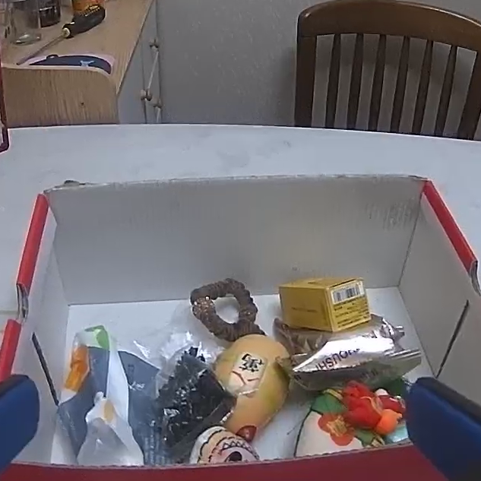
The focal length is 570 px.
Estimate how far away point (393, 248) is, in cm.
43.0
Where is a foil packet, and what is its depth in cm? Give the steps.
Location: (371, 353)
Edges: (289, 355), (418, 350)
Size in pixels = √((418 - 289)² + (355 - 350)²) = 129 px
Physical size ≈ 8.2 cm
Distance = focal length × physical size / size in pixels = 570 × 8.2 / 129 = 36.2 cm
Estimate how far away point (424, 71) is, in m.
1.162
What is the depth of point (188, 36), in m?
1.205
